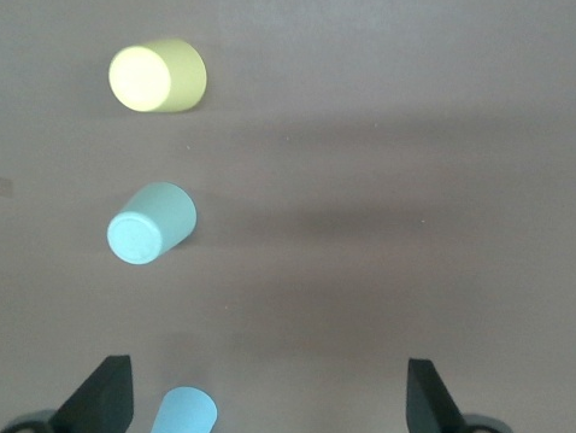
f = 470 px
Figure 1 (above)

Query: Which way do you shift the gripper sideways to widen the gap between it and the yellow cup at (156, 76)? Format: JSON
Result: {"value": "right"}
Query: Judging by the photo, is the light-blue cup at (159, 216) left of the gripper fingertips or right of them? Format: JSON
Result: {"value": "left"}
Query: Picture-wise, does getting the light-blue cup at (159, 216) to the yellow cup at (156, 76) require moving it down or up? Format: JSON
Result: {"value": "up"}
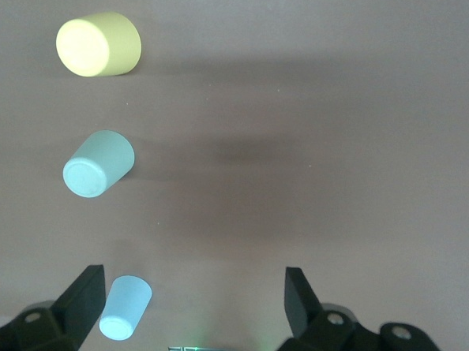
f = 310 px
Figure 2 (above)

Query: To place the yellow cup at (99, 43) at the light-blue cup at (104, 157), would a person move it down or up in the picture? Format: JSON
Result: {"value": "down"}
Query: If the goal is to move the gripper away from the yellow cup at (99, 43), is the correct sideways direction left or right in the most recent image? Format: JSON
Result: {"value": "right"}
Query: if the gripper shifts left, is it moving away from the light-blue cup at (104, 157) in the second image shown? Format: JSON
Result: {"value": false}
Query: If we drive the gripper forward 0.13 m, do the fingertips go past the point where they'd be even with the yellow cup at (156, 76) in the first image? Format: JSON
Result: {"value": false}
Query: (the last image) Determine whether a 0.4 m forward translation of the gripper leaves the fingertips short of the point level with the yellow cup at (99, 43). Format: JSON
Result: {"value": false}
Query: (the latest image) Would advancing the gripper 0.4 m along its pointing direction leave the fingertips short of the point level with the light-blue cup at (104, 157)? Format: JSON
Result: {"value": false}
